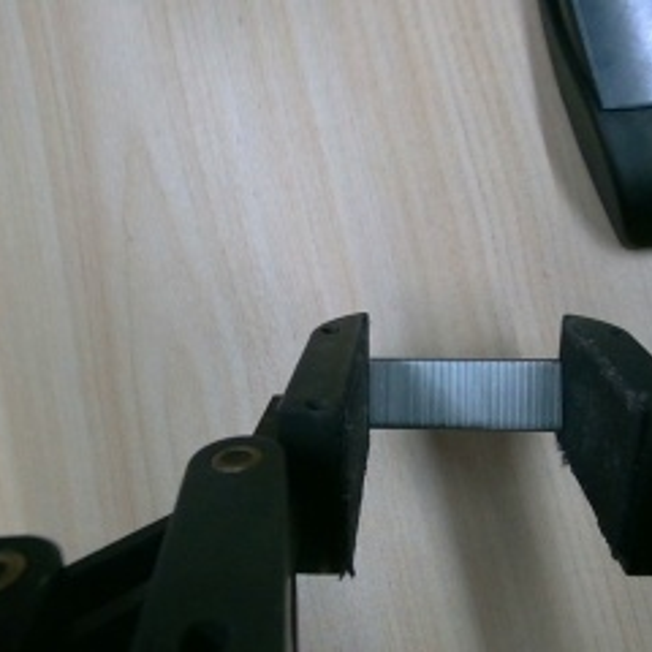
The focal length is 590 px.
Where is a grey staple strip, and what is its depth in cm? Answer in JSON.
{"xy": [430, 395], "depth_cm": 8.9}
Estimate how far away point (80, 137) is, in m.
0.14
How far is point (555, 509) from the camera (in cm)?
12.5
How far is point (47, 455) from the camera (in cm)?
13.6
